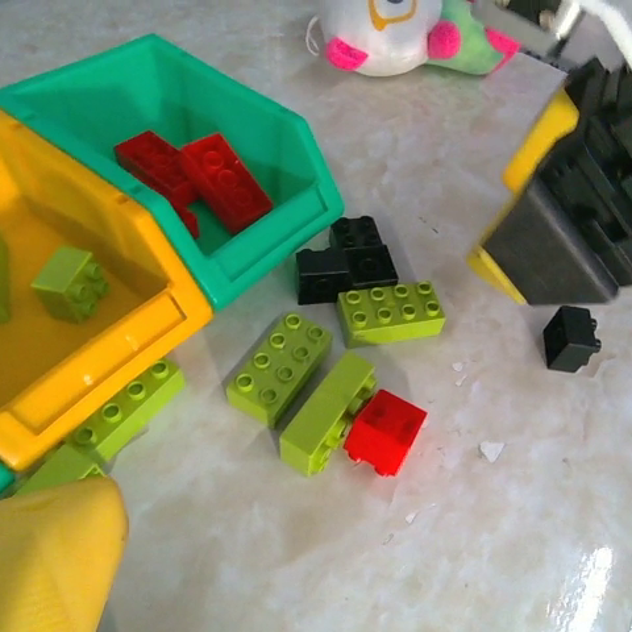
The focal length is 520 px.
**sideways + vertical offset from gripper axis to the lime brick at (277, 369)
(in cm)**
Left by 6 cm / down by 8 cm

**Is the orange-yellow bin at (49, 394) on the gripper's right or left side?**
Left

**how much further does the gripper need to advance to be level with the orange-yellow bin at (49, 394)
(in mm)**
About 129 mm

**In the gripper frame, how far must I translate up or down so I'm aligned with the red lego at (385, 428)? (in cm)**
Down by 10 cm

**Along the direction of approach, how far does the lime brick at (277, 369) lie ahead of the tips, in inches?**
About 7 in

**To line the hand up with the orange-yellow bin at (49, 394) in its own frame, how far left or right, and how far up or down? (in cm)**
Left by 16 cm / down by 6 cm

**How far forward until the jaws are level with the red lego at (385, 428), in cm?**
About 15 cm

